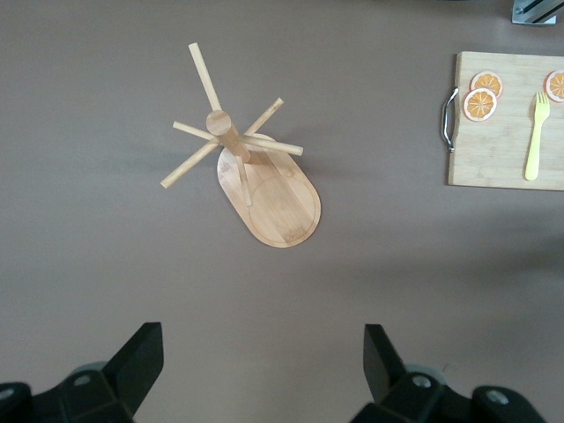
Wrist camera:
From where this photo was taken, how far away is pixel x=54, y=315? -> Approximately 61.8cm.
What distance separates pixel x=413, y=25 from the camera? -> Approximately 61.2cm.
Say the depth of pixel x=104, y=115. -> Approximately 60.0cm.
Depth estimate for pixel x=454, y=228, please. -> Approximately 63.8cm.
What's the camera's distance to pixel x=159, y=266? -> Approximately 62.0cm.
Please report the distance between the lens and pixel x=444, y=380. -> Approximately 65.4cm.
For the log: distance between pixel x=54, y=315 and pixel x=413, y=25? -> Approximately 84.0cm.
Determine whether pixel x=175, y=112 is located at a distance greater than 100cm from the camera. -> No.
